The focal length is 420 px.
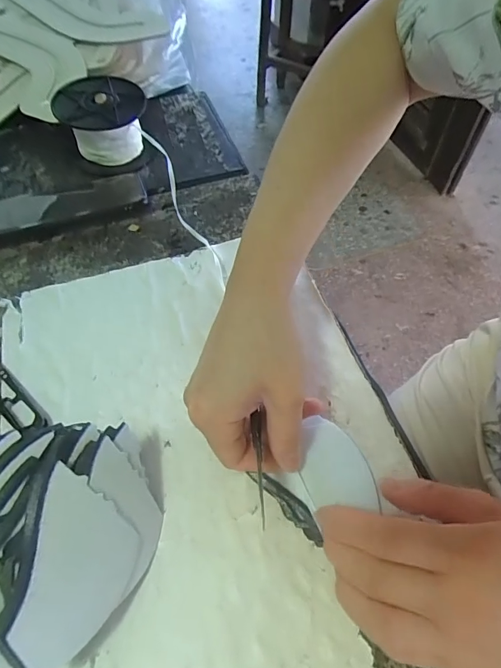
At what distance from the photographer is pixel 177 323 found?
1.122ft

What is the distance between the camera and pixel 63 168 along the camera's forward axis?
47.0 cm

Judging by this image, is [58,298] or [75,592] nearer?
[75,592]

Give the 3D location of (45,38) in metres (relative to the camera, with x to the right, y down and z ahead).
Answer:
(-0.263, -0.379, 0.533)

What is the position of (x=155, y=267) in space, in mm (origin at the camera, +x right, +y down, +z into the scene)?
(-86, -60, 377)

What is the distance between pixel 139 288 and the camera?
0.36m

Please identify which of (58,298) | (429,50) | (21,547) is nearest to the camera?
(21,547)

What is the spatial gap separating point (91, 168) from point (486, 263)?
4.507ft

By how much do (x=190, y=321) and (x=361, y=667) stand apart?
0.25 metres

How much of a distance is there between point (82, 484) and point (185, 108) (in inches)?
19.55

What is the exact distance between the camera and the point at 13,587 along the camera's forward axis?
0.642 feet

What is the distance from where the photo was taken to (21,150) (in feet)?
1.61

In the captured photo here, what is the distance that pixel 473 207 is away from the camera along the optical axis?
1.62 metres

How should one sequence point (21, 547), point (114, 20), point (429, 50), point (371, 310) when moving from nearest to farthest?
point (21, 547) → point (429, 50) → point (114, 20) → point (371, 310)

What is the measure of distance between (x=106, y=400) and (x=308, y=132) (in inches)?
9.16

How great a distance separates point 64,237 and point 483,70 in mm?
354

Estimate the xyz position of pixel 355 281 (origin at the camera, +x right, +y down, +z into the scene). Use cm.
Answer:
(34.5, -17.3, 137.1)

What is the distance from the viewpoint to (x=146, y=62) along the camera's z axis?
566mm

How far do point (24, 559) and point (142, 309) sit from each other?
0.652 ft

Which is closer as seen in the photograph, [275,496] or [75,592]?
[75,592]

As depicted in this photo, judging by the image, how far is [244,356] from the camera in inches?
8.86

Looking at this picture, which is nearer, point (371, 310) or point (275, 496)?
point (275, 496)

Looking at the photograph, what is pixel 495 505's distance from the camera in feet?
0.73
